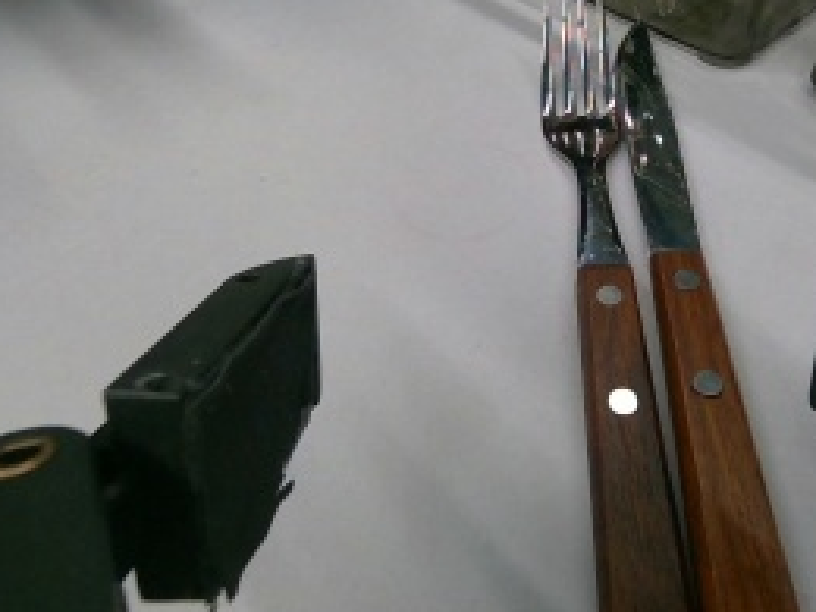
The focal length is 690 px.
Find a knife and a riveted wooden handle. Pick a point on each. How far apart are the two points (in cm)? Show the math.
Knife: pixel (742, 575), depth ~ 11.2 cm
Riveted wooden handle: pixel (638, 544), depth ~ 11.7 cm
Difference in the image plane ~ 1.6 cm
Depth difference = 11.7 - 11.2 = 0.5 cm
Distance = sqrt(difference in the image plane**2 + depth difference**2) = sqrt(1.6**2 + 0.5**2) = 1.7 cm
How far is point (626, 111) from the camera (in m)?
0.203
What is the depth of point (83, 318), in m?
0.170
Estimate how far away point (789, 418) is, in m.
0.140
